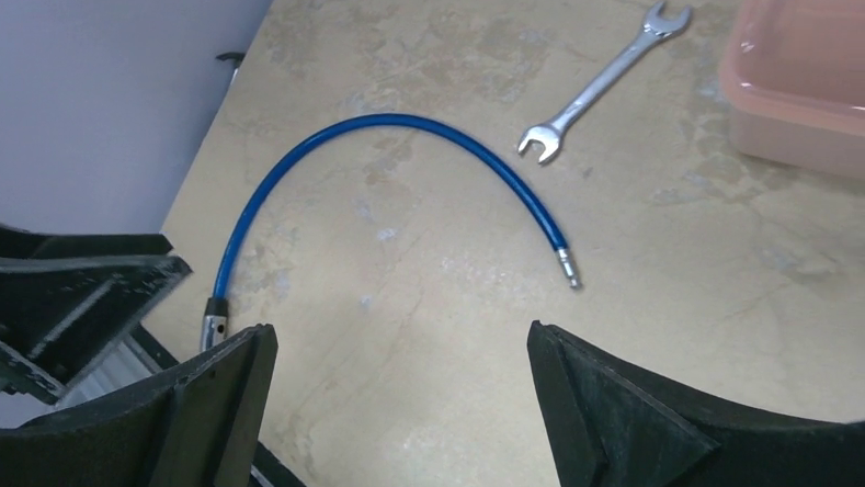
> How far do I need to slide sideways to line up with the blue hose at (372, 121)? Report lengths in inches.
Roughly 1.4 in to the left.
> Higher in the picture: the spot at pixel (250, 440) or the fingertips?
The fingertips are higher in the picture.
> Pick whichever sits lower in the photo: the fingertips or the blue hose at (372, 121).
In the photo, the fingertips appear lower than the blue hose at (372, 121).
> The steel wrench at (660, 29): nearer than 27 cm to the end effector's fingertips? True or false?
False.
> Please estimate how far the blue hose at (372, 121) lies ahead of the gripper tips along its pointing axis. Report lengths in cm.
34.7 cm more.
